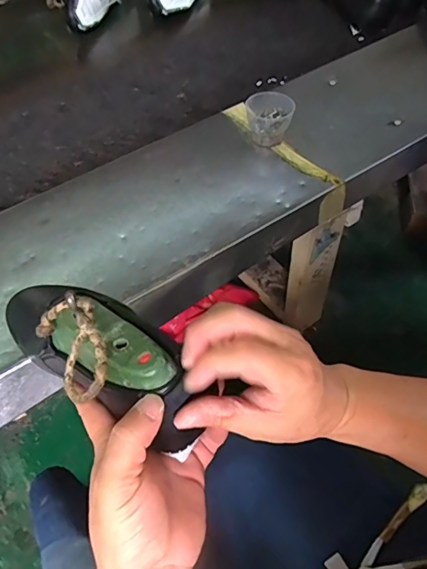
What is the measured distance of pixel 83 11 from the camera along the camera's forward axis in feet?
2.904

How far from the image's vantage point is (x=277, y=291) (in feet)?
3.927

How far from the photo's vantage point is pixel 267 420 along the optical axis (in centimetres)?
29.5

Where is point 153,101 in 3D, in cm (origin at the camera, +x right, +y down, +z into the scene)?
(-10.1, -31.0, 76.4)

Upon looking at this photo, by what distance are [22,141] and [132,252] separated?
35.1cm

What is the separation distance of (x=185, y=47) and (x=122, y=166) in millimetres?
417

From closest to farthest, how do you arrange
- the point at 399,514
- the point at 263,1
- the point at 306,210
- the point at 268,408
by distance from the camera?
the point at 268,408 < the point at 399,514 < the point at 306,210 < the point at 263,1

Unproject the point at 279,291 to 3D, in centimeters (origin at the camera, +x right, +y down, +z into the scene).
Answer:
(17.4, 2.0, 119.3)

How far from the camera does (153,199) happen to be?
0.572 meters

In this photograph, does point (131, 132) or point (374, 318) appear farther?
point (374, 318)

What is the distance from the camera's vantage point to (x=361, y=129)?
0.646 m

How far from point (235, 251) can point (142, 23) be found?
85.4 centimetres

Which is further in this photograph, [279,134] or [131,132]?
[131,132]

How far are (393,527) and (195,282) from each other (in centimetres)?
33.2

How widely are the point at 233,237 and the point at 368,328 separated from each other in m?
0.809

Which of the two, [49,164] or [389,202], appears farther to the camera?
[389,202]

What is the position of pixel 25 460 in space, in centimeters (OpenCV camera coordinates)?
(-44.9, 41.9, 107.8)

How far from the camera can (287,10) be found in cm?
96.4

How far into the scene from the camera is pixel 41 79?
85.8cm

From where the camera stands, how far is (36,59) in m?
0.932

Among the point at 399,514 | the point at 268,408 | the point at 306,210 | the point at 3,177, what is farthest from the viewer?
the point at 3,177

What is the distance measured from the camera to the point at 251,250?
550 mm

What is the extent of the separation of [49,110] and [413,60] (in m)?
0.624
